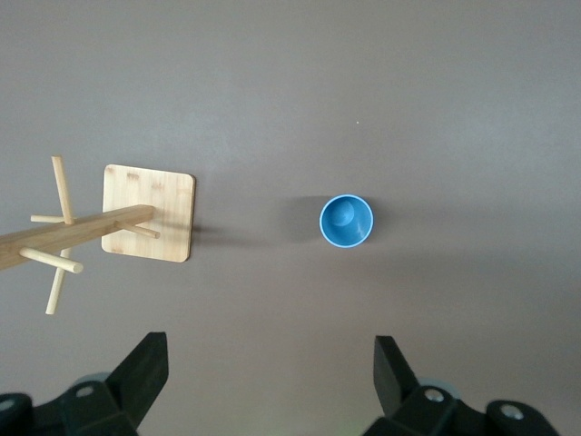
Distance of the cup at (347, 221) from the lens in mm? A rough figure will do.
around 622 millimeters
For this image, determine the depth of the point at (310, 336). (in mm) A rough figure will do.
around 661 millimeters
If I'm looking through this camera, how far away is the point at (242, 18) in mm? A rough figure will do.
around 582 millimeters
distance from camera to the point at (140, 163) in mm? A rough figure will do.
around 626 millimeters
What's the distance to the point at (499, 336) from the camera position in mm? A rough figure will do.
around 646 millimeters
What is the Euclidean distance between the point at (499, 336) and the cup at (347, 221) in mm? A rough figure will do.
around 358 millimeters
How far does the point at (409, 300) lie from the point of view of this shot in mm? A rough figure will do.
around 643 millimeters
